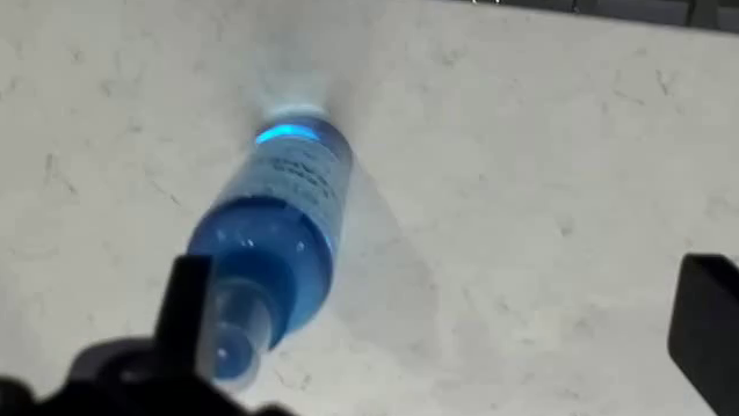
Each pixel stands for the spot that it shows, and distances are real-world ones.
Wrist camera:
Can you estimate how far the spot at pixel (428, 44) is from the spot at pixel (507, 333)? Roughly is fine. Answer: 15 cm
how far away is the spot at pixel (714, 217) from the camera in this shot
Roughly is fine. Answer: 41 cm
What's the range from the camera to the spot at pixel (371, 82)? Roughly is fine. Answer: 39 cm
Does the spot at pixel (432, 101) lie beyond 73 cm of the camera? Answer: no
